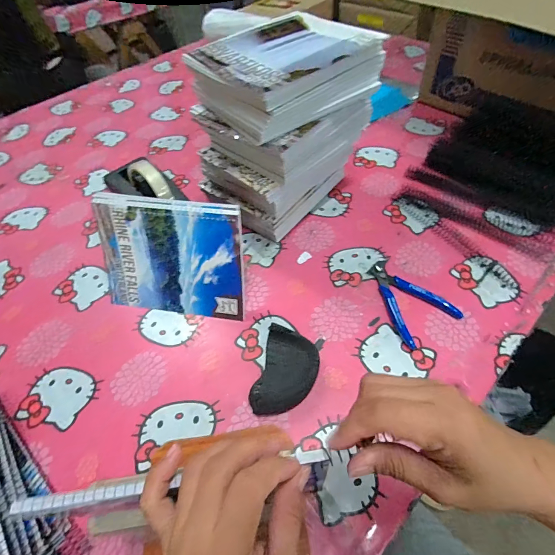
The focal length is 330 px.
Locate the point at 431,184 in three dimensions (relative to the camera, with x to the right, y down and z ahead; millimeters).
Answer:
(268, -161, 579)

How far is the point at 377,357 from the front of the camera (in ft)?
1.321

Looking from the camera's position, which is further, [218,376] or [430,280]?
[430,280]

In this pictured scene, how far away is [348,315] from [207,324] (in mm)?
188

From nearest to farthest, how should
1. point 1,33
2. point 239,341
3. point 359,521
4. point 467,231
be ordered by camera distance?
1. point 359,521
2. point 239,341
3. point 467,231
4. point 1,33

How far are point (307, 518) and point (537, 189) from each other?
549 millimetres

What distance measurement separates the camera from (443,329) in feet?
1.372

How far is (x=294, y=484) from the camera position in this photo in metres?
0.200

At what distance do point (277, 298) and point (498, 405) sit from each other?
0.999 metres

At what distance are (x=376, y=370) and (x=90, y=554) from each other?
33.5cm

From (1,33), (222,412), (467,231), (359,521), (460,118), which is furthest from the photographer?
(1,33)

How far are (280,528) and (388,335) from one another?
10.91 inches

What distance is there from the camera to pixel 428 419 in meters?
0.181

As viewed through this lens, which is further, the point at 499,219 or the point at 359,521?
the point at 499,219

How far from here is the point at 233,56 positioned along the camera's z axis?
1.290ft

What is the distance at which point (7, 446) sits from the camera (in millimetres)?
323

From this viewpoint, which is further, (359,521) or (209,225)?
(209,225)

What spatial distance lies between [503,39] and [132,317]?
2.500 ft

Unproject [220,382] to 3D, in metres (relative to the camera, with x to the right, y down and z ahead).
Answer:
(-0.068, 0.126, 0.397)

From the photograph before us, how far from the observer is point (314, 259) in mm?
498

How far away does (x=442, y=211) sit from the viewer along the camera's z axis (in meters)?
0.534

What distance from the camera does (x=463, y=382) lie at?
37.5 cm

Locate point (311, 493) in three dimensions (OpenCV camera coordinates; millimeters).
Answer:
(33, 209, 322)
